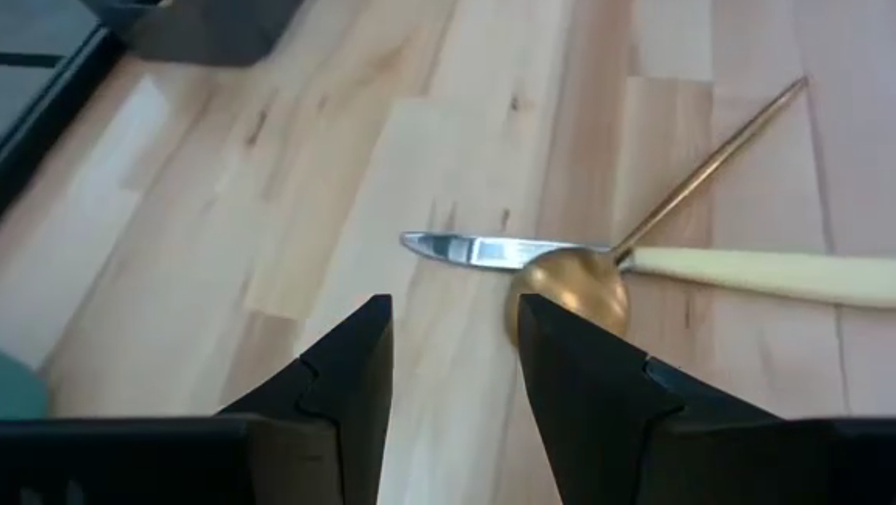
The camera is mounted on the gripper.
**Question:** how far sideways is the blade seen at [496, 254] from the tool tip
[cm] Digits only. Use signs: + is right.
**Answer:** 3.0

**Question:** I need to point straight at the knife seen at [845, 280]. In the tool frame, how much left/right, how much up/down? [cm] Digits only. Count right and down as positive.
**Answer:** (16.4, 3.1)

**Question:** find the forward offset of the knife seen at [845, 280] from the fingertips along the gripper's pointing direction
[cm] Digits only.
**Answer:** 8.4

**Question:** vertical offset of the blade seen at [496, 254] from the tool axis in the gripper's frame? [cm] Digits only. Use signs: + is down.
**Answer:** 3.6

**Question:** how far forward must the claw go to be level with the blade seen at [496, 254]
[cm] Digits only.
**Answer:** 12.3

